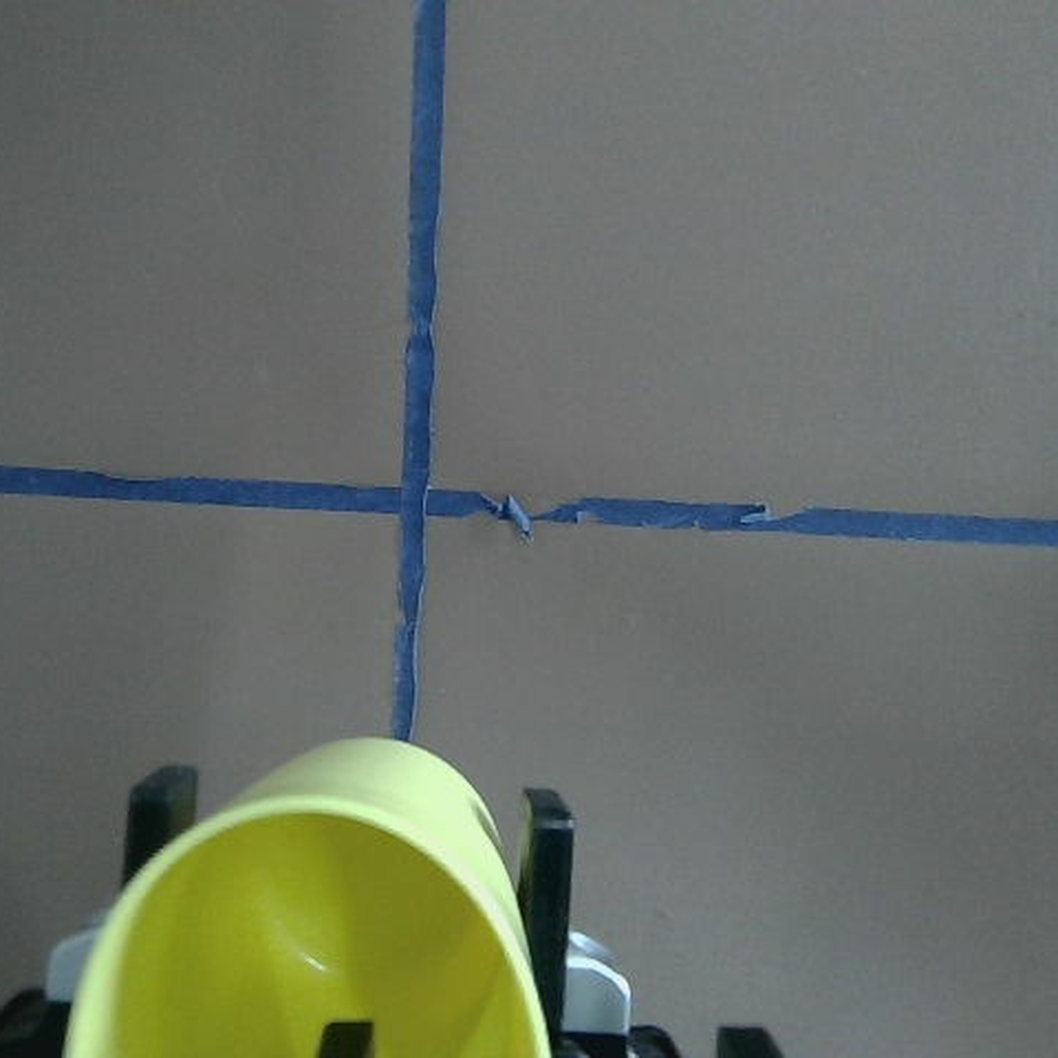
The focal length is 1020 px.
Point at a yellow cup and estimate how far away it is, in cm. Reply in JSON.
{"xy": [344, 893], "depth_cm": 21.2}
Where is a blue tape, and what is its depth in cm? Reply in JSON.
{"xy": [428, 71], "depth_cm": 32.6}
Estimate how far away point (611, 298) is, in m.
0.345
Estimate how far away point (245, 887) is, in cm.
20.4
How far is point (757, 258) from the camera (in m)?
0.341
